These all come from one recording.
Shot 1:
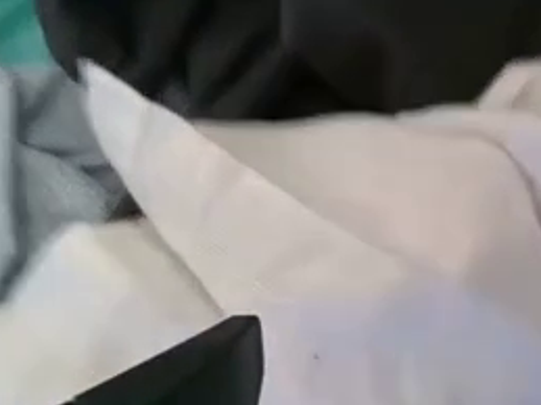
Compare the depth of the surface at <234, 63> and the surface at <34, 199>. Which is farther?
surface at <34, 199>

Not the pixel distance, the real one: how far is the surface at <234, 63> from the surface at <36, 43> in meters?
0.194

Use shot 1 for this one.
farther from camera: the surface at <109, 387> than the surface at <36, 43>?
No.

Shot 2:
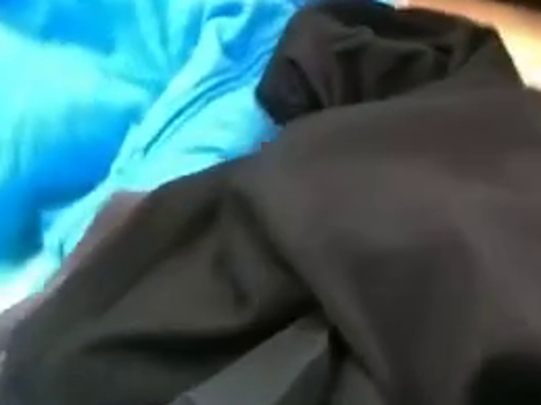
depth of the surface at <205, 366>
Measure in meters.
0.134

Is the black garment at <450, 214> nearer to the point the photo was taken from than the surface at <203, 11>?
Yes.

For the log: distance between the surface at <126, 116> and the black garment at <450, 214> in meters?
0.168

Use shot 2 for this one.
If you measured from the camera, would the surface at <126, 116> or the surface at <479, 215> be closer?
surface at <479, 215>

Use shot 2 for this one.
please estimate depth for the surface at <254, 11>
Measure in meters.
0.273

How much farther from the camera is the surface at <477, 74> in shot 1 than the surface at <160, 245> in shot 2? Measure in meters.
0.071

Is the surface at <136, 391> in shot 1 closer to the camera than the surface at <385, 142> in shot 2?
Yes.

